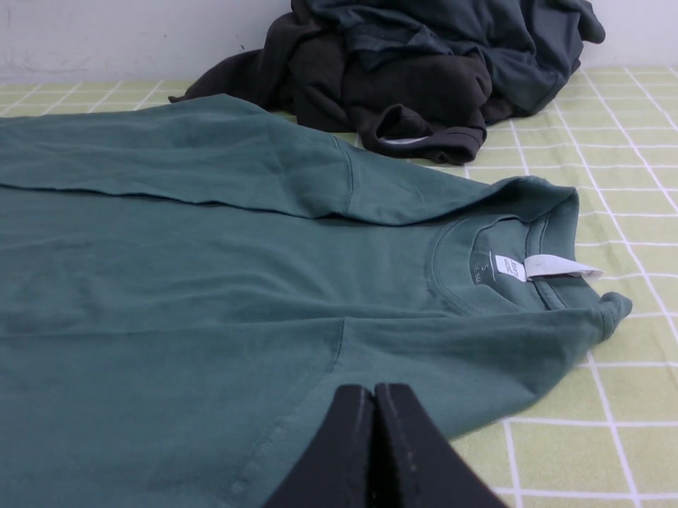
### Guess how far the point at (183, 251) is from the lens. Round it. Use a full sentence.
The camera's distance to the point at (183, 251) comes out to 0.42 meters.

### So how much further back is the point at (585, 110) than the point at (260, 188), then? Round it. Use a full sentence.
The depth offset of the point at (585, 110) relative to the point at (260, 188) is 0.11 meters.

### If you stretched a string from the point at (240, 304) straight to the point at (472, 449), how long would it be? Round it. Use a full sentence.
The distance separating the point at (240, 304) and the point at (472, 449) is roughly 0.16 meters.

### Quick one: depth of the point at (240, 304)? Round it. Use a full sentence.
From where the picture was taken, the point at (240, 304) is about 0.37 meters away.

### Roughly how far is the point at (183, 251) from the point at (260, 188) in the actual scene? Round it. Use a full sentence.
The distance of the point at (183, 251) from the point at (260, 188) is about 0.10 meters.

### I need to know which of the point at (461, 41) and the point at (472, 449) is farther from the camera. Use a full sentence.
Between the point at (461, 41) and the point at (472, 449), the greater distance from the camera belongs to the point at (461, 41).

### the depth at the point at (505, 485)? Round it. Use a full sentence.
In this image, the depth of the point at (505, 485) is roughly 0.27 meters.

